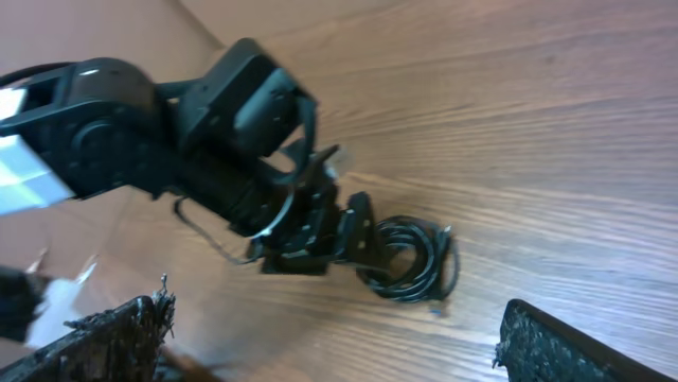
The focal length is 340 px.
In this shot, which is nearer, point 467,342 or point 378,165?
point 467,342

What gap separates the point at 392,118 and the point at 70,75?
420 millimetres

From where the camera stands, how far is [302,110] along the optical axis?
0.784ft

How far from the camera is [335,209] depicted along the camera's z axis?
294 millimetres

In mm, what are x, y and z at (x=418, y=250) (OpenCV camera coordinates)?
(96, 71, 398)

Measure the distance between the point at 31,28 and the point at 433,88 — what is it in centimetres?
87.0

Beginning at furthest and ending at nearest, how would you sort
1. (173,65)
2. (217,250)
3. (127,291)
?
1. (173,65)
2. (127,291)
3. (217,250)

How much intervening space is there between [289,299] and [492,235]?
285 mm

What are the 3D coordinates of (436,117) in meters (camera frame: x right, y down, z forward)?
(0.145, -0.103, 0.494)

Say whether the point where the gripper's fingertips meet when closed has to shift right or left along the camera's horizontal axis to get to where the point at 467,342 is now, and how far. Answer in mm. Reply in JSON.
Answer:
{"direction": "right", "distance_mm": 135}

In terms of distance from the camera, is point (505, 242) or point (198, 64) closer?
point (505, 242)

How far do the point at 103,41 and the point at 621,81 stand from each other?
3.423 feet

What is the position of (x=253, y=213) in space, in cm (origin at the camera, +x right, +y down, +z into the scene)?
(-6.4, 1.9, 26.7)

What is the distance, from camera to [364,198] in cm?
30.5

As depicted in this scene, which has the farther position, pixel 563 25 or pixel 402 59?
pixel 402 59

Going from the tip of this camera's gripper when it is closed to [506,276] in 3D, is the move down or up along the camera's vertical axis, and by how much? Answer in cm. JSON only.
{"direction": "down", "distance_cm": 5.6}

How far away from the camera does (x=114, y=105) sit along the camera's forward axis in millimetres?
184

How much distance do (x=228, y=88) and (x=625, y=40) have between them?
45.8 centimetres

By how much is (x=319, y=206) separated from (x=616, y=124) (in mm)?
332

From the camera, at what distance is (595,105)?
0.383 metres

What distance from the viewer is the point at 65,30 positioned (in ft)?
2.591

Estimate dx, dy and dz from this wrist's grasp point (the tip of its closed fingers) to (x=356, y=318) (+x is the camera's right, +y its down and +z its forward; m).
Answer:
(0.025, 0.125, 0.330)

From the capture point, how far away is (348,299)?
1.452ft

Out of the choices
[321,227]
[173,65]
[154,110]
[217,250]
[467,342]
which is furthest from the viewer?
[173,65]

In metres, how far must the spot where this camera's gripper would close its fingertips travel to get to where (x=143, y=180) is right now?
0.172

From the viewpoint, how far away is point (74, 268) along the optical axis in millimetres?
843

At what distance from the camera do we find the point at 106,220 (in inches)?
35.06
